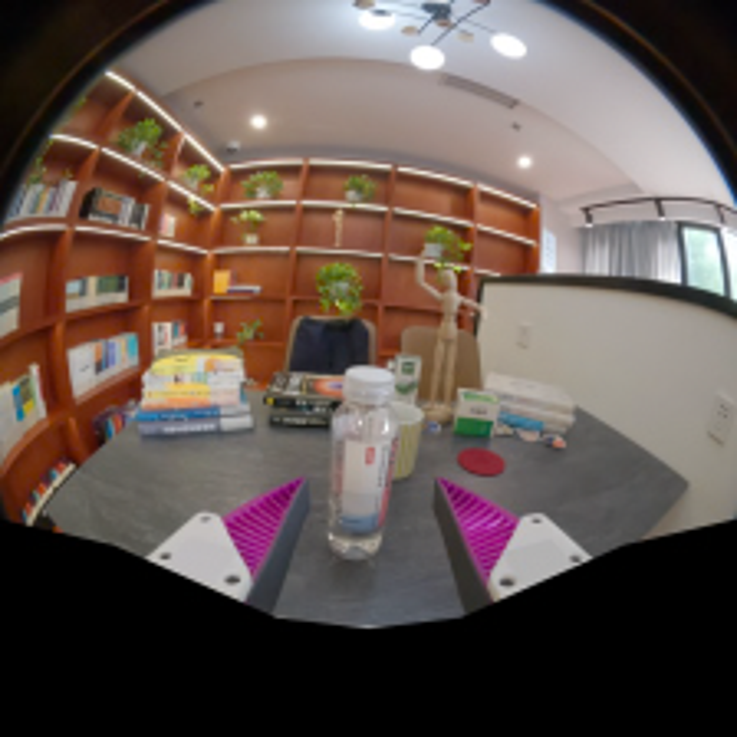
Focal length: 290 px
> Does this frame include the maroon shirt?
nope
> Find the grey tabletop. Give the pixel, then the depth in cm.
(199, 472), 34.3 centimeters
